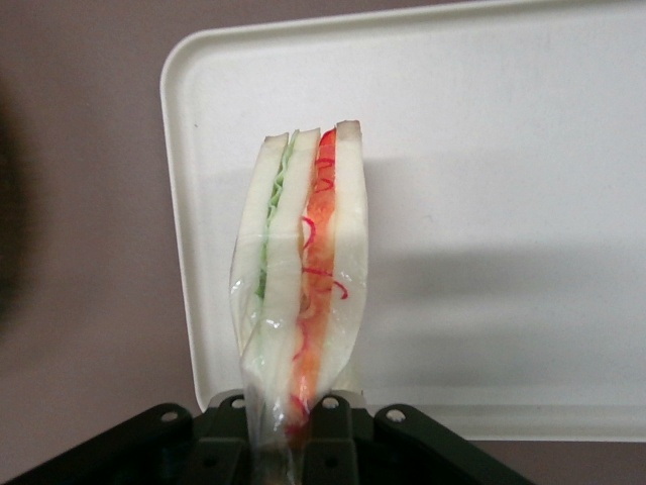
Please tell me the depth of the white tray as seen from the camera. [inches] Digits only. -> 9.3
